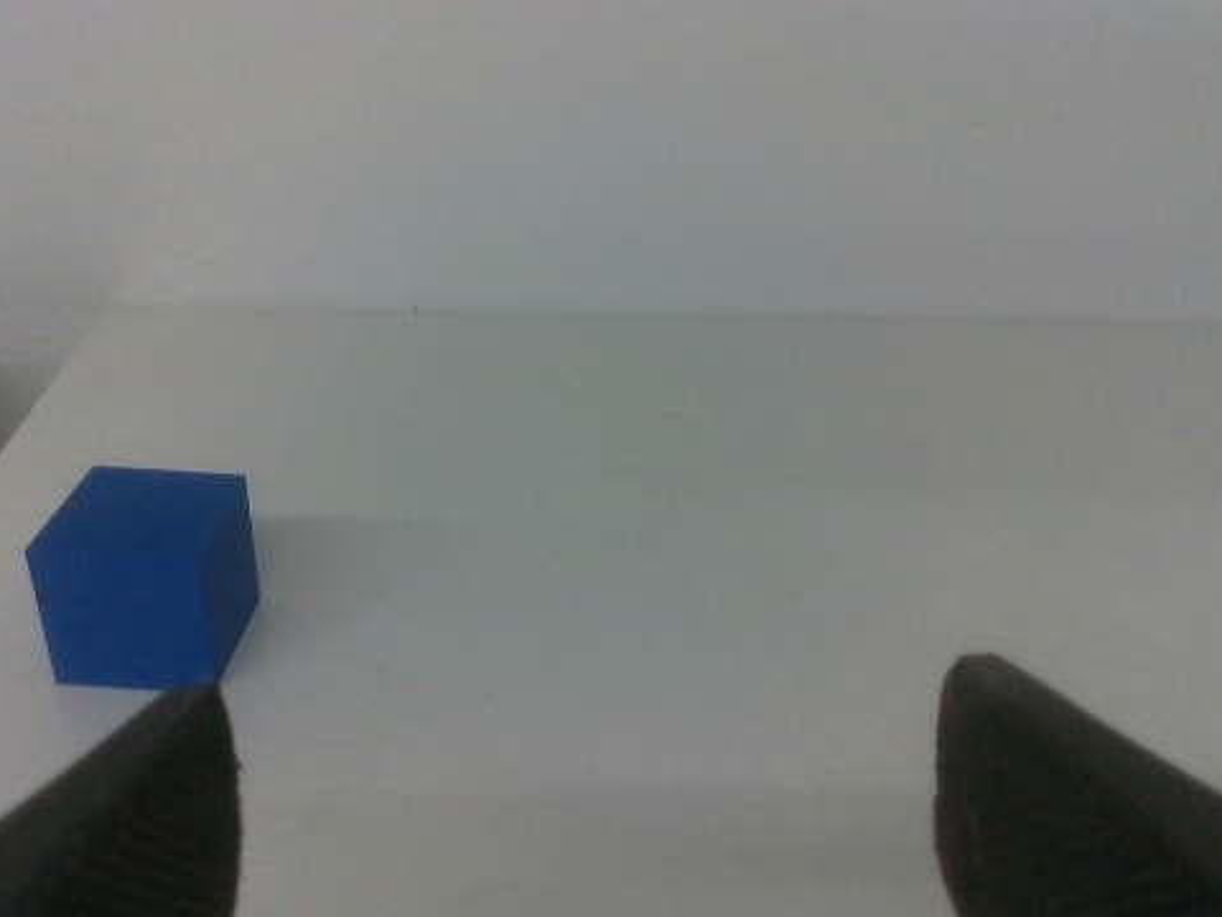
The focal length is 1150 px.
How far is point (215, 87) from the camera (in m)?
0.577
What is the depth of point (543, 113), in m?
0.583
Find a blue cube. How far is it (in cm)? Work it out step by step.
Location: (143, 546)
Edge pixels: (30, 572), (256, 584)
Span in pixels = sqrt((256 - 30)^2 + (584 - 572)^2) = 226 px
Actual span: about 7.1 cm
Distance from the camera = focal length * actual span / span in pixels = 1150 * 7.1 / 226 = 36.1 cm
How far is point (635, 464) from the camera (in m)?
0.495
